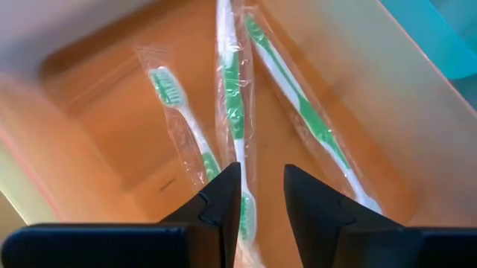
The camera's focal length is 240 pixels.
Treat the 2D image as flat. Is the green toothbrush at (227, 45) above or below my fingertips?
above
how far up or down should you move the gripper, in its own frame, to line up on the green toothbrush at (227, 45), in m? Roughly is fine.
up: 0.06 metres
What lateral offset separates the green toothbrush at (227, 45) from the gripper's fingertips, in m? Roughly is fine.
left: 0.02 metres
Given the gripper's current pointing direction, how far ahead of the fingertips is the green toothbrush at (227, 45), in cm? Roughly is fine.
8 centimetres
